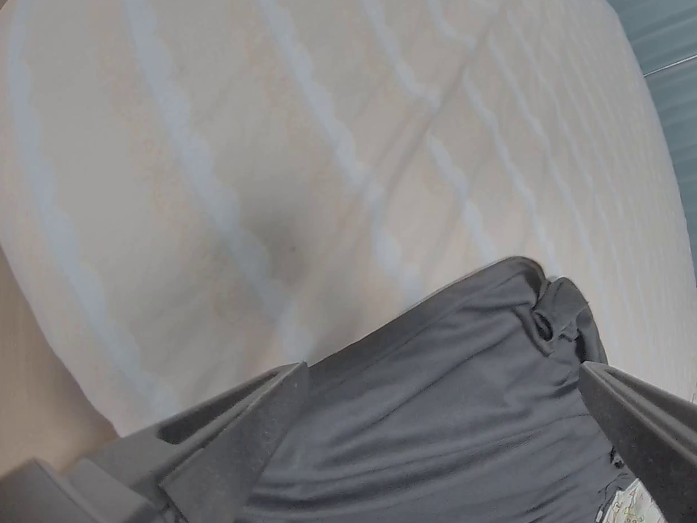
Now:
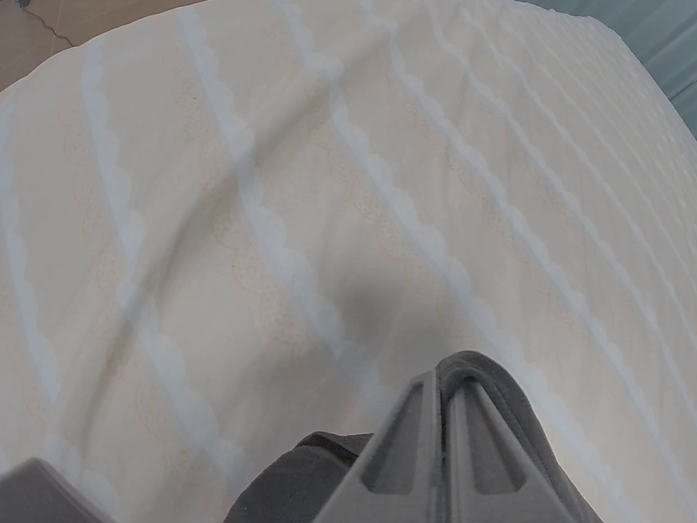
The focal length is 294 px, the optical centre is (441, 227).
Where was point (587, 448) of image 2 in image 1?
[595, 265]
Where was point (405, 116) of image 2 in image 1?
[519, 52]
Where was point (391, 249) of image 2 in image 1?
[524, 124]
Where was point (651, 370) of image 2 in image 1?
[621, 241]
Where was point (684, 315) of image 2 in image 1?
[637, 221]
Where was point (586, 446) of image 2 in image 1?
[595, 263]
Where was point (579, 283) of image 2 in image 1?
[591, 173]
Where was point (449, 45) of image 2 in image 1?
[529, 7]
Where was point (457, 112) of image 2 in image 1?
[539, 56]
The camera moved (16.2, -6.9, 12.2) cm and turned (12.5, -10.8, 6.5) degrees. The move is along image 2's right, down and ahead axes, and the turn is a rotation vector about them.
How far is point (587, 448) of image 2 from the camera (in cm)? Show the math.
In image 1: (595, 265)
Lens distortion: too large to triangulate
Estimated depth ≈ 17.0 cm
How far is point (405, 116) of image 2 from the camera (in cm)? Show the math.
In image 1: (519, 52)
Lens distortion: too large to triangulate
Estimated depth ≈ 21.2 cm
